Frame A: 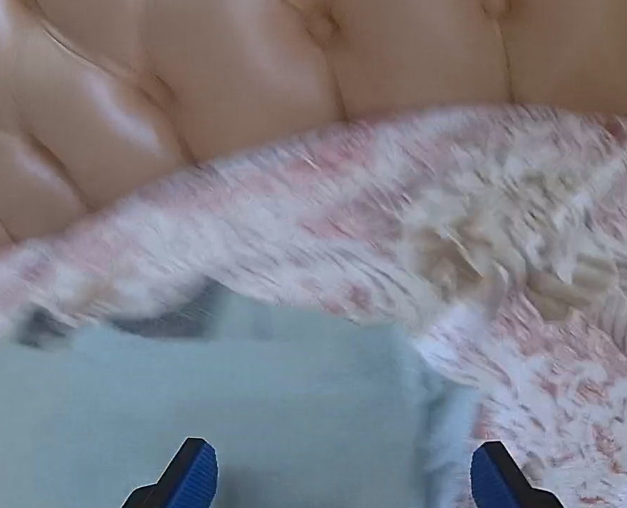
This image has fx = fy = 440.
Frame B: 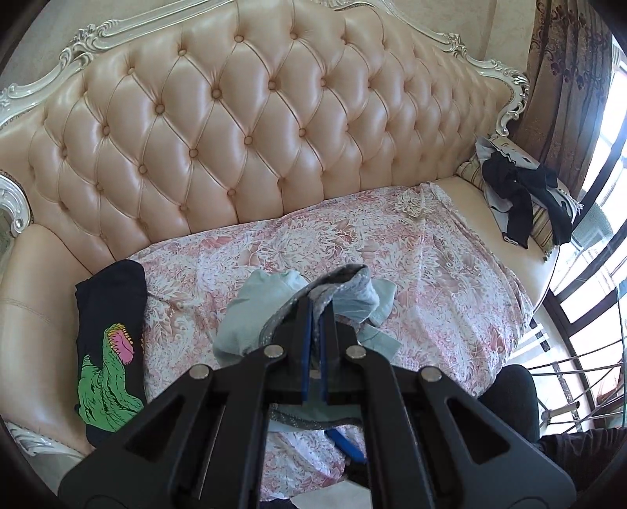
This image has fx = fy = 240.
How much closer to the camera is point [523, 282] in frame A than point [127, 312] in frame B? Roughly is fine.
18 centimeters.
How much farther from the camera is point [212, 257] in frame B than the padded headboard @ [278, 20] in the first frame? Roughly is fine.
24 centimeters.
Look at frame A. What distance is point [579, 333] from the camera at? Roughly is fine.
16 centimeters.
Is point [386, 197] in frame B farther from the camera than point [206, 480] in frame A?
Yes.
